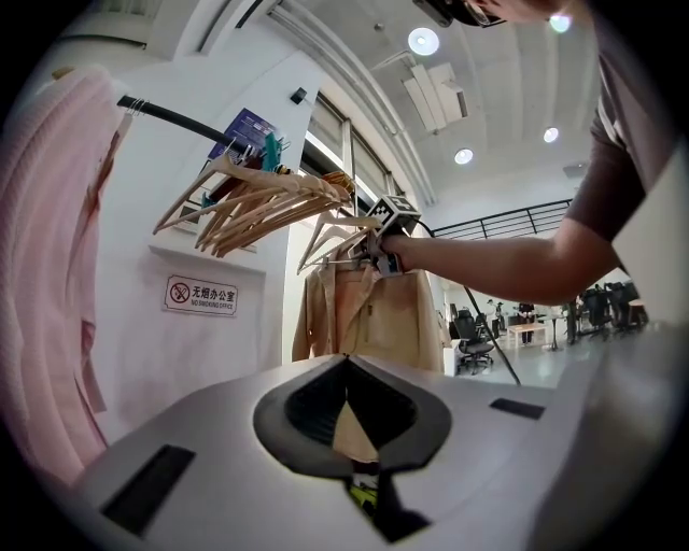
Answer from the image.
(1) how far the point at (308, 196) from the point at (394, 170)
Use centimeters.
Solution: About 451.0 cm apart.
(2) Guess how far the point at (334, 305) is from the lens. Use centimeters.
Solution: I'd estimate 52.7 cm.
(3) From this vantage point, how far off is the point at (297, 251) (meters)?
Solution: The camera is 1.245 m from the point at (297, 251).
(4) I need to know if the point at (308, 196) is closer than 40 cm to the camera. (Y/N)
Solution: Y
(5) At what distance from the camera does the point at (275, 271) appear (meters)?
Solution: 0.649 m, roughly.
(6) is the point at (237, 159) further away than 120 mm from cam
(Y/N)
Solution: Y
